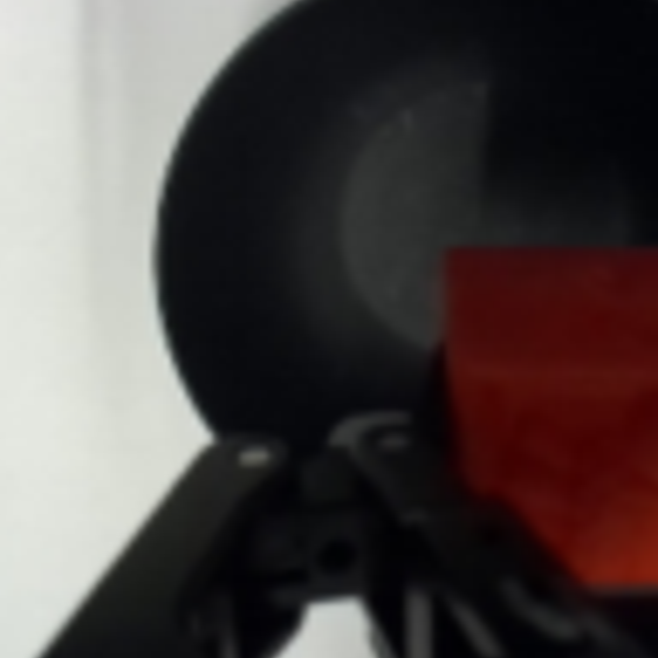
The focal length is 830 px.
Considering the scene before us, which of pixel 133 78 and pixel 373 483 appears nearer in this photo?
pixel 373 483

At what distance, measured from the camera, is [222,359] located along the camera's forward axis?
25.1cm

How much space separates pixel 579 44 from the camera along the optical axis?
0.221 metres

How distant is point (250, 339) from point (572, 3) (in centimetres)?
13.4

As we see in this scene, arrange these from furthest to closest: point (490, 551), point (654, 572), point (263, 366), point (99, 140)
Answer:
1. point (99, 140)
2. point (263, 366)
3. point (654, 572)
4. point (490, 551)

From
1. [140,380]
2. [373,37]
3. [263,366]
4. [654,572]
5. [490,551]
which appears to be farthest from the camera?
[140,380]

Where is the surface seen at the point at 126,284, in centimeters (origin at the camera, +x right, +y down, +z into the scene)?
(-6.9, -1.6, 30.2)

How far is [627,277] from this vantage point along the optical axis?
0.468 ft

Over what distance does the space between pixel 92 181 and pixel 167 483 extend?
116 millimetres

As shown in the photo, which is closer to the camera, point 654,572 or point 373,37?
point 654,572

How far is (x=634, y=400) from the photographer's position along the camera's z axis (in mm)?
116

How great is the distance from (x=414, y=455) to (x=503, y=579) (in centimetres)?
2.9

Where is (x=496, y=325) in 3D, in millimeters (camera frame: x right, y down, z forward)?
(27, 0, 129)

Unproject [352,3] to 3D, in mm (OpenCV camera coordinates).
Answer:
(6, -82, 204)

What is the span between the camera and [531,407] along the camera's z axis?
0.385ft

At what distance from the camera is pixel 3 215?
302mm

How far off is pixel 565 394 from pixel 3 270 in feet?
0.801

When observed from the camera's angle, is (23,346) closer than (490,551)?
No

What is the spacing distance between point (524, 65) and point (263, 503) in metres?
0.178

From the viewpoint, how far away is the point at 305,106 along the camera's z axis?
242 millimetres

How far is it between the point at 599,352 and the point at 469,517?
4.0 centimetres

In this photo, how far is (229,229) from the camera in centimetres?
24.7

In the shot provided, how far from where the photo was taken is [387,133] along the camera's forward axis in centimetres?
26.0
